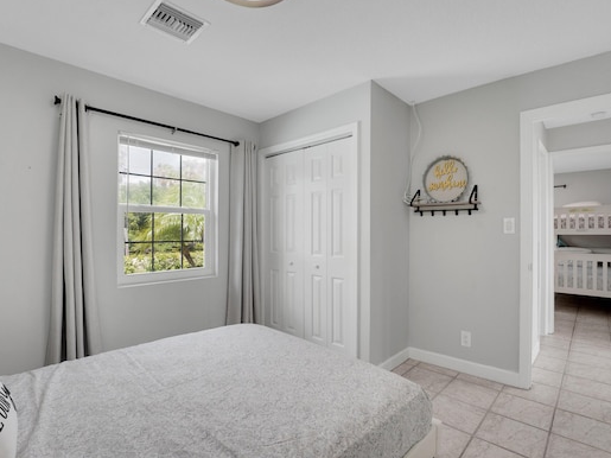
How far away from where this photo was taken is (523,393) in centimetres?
239

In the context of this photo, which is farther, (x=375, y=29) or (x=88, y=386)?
(x=375, y=29)

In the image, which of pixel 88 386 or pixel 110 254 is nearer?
pixel 88 386

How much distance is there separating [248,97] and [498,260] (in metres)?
2.59

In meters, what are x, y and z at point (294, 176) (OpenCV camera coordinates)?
(-0.10, -0.54, 3.33)

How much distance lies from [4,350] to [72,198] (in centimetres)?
106

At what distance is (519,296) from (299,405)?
6.78ft

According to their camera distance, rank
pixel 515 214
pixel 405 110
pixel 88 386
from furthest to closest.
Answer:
pixel 405 110
pixel 515 214
pixel 88 386

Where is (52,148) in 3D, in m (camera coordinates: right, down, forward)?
(-1.79, -0.57, 2.38)

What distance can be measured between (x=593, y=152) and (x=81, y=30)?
475cm

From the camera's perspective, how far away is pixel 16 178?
7.33ft

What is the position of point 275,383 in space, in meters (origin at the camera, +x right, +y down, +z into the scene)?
(-0.13, 0.70, 1.47)

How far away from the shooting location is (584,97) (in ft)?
7.32

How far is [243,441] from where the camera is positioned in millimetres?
1087

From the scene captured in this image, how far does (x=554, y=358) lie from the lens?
9.95 feet

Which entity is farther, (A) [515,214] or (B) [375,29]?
(A) [515,214]

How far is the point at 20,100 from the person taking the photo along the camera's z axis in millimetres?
2259

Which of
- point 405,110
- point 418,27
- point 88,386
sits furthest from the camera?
point 405,110

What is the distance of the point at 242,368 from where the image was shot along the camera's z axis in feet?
5.36

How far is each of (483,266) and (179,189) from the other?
2796 mm

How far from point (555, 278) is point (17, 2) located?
679 centimetres

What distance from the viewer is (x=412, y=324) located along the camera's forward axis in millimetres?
3090

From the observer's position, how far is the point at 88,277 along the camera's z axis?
242cm
